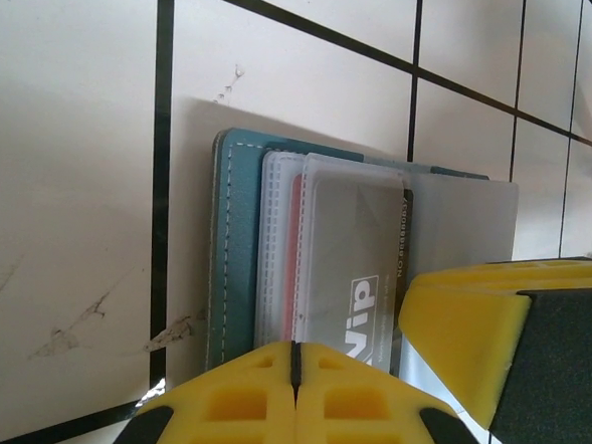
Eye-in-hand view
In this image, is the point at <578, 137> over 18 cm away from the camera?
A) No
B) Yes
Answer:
B
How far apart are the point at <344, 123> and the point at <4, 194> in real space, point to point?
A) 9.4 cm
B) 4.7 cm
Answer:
A
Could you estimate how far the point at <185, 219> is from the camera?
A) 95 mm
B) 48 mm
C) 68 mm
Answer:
A
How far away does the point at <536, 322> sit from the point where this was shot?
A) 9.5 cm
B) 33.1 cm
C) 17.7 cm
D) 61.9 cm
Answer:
A
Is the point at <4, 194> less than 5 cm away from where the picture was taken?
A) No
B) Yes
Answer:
A
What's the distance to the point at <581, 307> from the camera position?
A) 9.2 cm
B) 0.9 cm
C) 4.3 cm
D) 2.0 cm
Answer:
A
